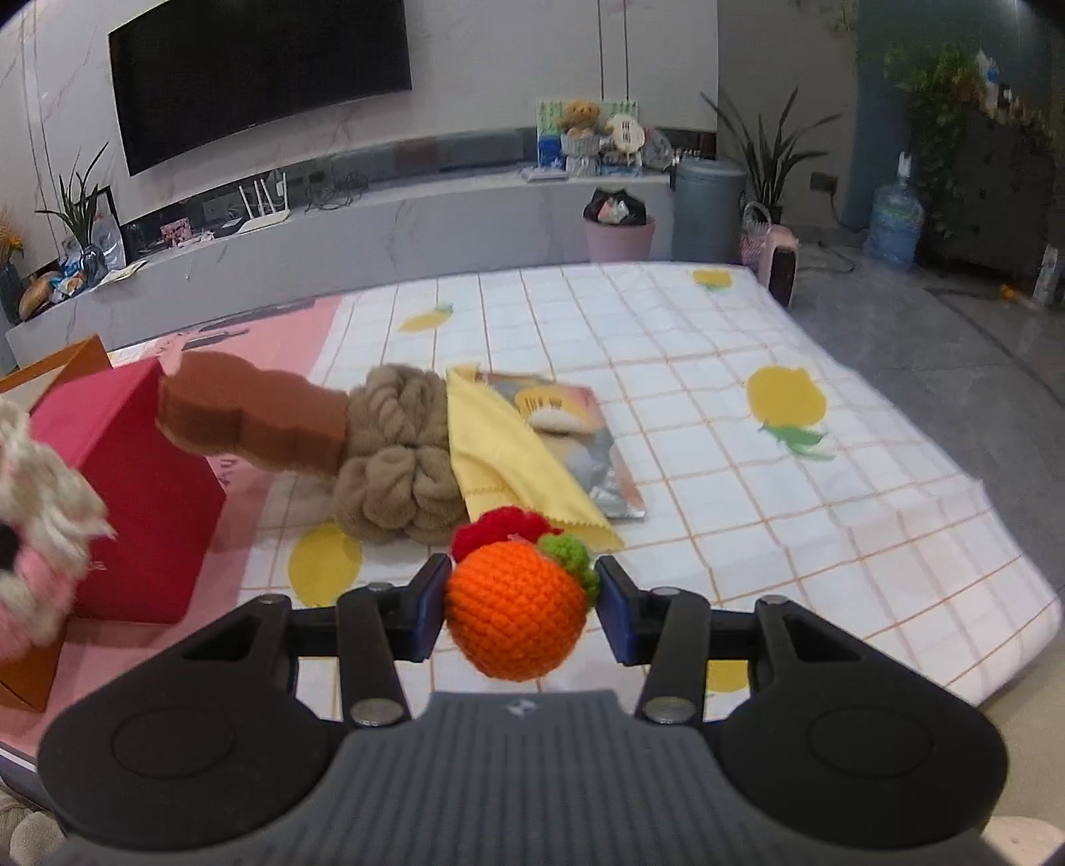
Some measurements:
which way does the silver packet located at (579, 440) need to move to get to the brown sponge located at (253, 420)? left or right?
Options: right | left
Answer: left
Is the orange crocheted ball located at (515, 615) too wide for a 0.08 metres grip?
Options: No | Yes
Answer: No
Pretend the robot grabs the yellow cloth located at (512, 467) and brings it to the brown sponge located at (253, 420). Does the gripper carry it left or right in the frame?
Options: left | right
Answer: left
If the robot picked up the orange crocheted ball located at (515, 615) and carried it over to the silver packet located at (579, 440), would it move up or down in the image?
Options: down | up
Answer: up
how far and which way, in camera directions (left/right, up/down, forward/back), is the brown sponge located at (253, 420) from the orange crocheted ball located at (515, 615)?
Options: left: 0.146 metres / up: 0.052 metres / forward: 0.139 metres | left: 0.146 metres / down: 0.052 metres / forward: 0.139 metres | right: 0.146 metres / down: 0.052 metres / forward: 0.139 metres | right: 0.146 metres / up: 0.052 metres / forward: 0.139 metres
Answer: left: 0.146 metres / up: 0.052 metres / forward: 0.139 metres
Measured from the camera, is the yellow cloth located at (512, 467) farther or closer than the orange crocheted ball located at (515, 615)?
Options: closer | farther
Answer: farther
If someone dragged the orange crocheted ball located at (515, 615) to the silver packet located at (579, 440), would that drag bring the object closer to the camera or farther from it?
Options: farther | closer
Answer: farther
